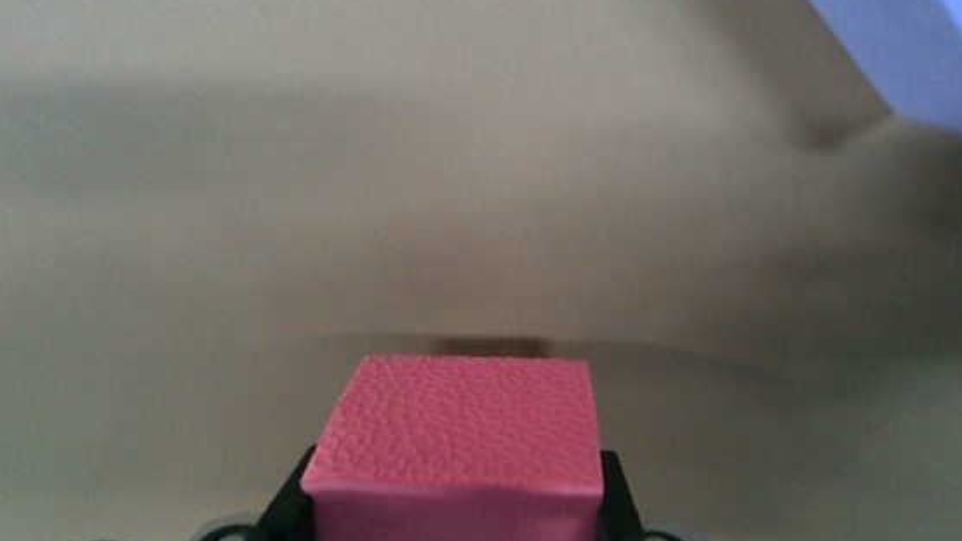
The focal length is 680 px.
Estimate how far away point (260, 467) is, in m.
0.225
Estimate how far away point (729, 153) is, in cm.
18.5
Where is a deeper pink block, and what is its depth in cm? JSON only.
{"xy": [454, 482], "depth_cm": 13.0}
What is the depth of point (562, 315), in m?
0.203
